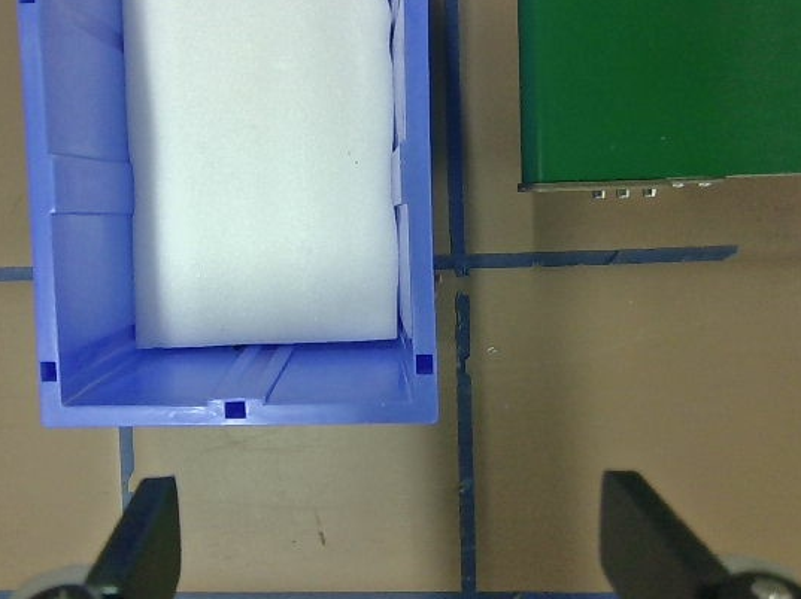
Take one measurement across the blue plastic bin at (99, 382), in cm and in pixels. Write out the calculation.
Actual span ≈ 20.0 cm
Edges: (28, 158), (428, 149)
Span in the image = √((428 − 28)² + (158 − 149)²) = 400 px
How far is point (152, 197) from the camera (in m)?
0.45
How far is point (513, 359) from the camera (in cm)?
47.3
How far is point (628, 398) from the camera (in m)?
0.47
